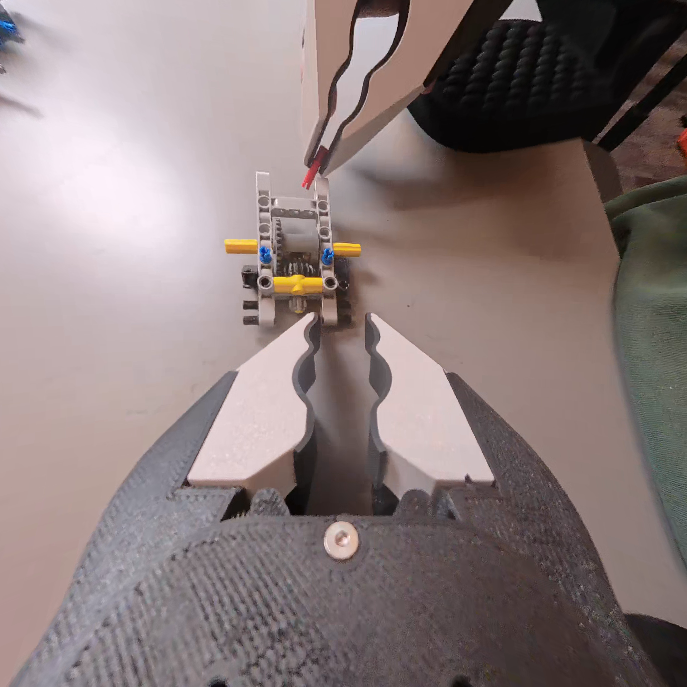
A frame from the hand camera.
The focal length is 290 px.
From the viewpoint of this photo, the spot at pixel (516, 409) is 0.160 meters away.
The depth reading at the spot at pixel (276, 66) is 0.225 meters.
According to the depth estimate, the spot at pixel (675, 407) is 0.145 meters from the camera.
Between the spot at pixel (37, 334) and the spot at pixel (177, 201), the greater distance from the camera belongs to the spot at pixel (177, 201).
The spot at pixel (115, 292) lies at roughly 0.151 meters from the camera.
